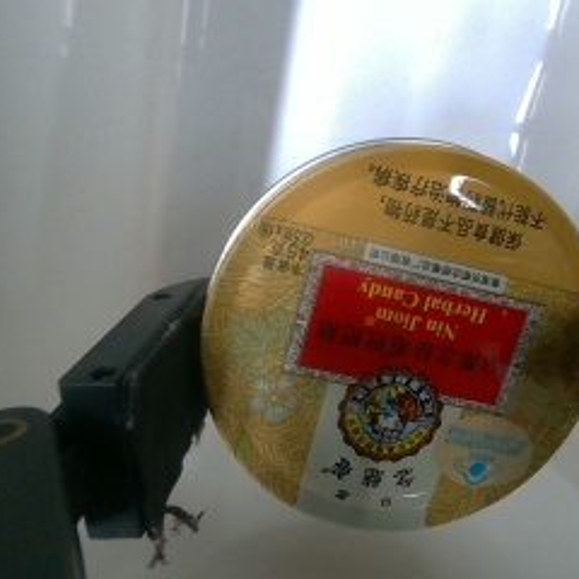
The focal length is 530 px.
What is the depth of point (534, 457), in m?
0.086
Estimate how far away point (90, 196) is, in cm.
17.0
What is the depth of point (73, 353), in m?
0.190
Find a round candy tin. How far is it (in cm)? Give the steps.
Position in the image: (404, 314)
Edges: (401, 141), (401, 527)
Apparent span = 527 - 141 = 386 px
True span ≈ 6.2 cm
Depth = focal length * true span / apparent span = 530 * 6.2 / 386 = 8.5 cm
